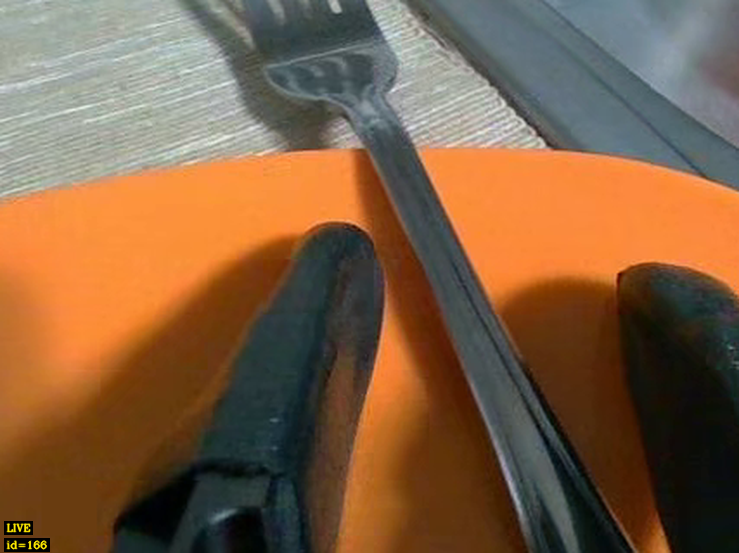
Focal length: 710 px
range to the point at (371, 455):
3.8 inches
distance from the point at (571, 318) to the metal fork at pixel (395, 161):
1.7 inches
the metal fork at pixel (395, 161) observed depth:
5.0 inches
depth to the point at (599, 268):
4.4 inches
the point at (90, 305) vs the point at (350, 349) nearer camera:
The point at (350, 349)
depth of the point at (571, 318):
4.2 inches
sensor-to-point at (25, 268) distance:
4.8 inches
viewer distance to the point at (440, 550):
3.5 inches
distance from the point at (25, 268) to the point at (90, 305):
0.6 inches
